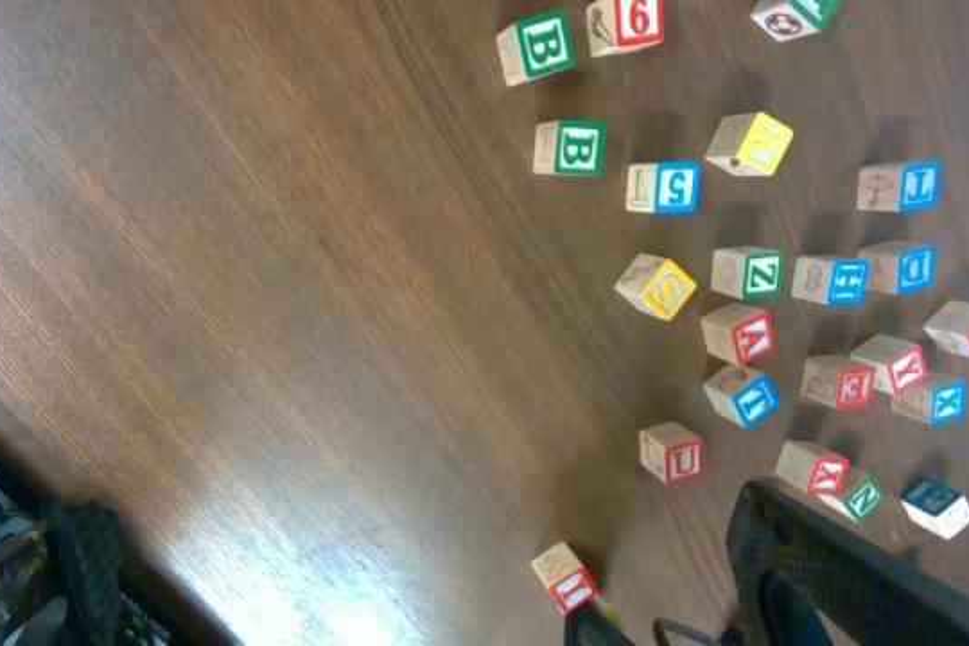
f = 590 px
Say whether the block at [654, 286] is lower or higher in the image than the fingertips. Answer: higher
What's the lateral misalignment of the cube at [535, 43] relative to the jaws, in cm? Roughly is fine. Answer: right 7cm
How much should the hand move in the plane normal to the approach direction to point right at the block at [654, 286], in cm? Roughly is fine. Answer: right 16cm, then down 7cm
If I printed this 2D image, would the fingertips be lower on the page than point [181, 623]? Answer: no
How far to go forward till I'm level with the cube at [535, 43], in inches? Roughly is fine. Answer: 11in
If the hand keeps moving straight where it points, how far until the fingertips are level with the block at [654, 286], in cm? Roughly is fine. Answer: 27cm
